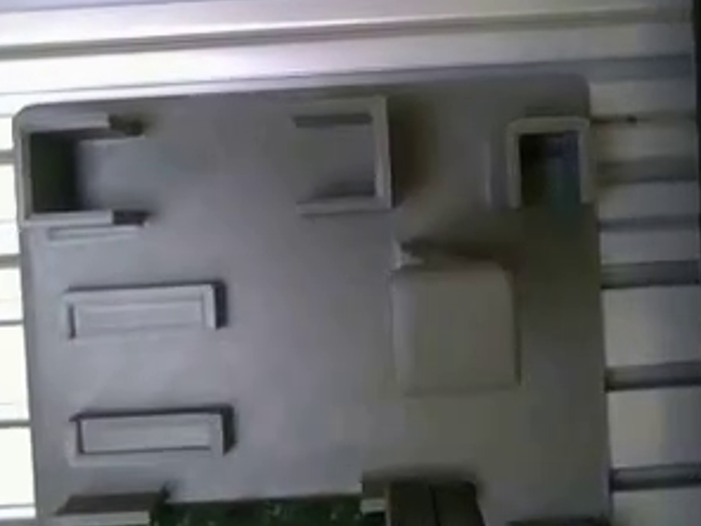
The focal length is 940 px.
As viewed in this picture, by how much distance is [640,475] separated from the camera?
361mm

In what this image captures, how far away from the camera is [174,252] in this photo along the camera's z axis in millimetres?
350

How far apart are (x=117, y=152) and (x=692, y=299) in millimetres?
226

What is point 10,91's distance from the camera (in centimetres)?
35.7

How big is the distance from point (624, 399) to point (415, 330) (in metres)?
0.175

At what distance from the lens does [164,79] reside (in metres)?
0.355

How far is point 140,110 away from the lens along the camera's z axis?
1.149 ft

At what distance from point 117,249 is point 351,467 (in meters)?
0.120

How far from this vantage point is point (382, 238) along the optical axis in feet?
1.147

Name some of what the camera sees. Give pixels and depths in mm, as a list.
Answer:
- grey fixture (292,242): 350 mm

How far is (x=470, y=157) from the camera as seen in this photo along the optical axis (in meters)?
0.349

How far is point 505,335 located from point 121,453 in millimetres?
186

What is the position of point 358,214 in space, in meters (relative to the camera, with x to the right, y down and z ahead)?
(0.003, -0.018, 0.349)

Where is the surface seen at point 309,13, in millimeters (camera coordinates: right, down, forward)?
(-16, -95, 353)

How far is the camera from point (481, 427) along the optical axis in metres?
0.355
